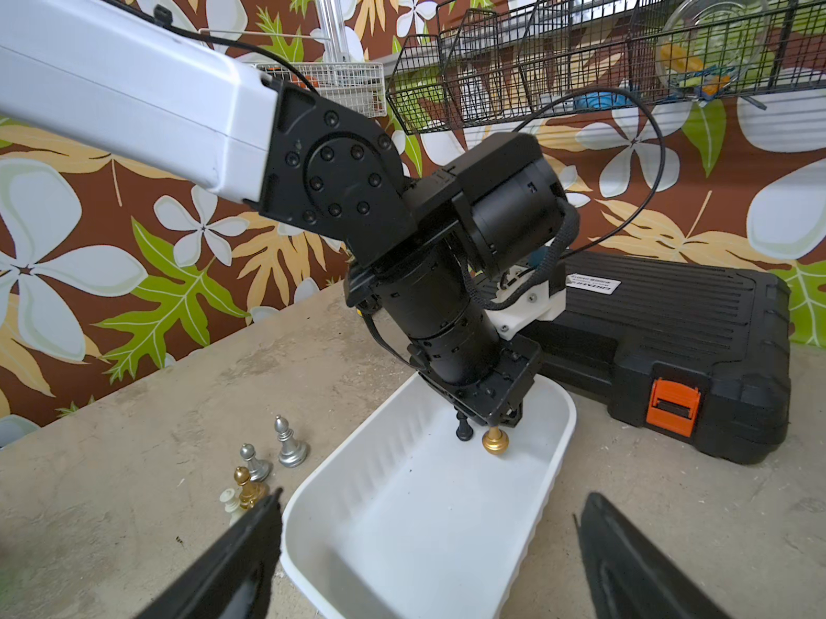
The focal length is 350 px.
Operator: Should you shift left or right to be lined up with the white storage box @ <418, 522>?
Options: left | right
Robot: left
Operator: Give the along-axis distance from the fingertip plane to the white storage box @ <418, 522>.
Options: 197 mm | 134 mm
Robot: 134 mm
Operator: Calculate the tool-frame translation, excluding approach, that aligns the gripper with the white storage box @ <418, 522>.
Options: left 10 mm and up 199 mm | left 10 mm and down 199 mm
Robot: left 10 mm and down 199 mm
